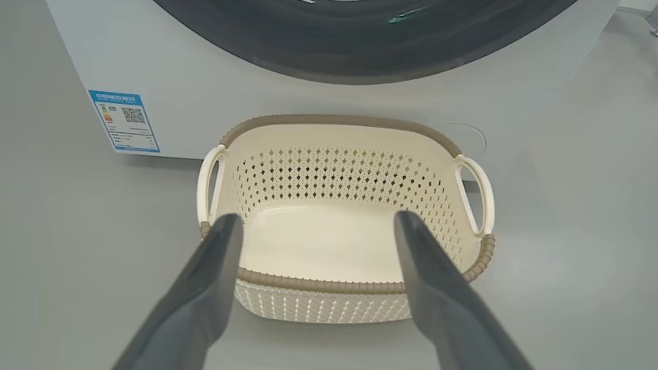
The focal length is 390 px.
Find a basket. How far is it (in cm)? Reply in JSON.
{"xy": [320, 173], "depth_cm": 42.6}
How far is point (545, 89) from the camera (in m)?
0.36
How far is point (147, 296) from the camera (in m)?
0.38
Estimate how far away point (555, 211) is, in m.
0.51
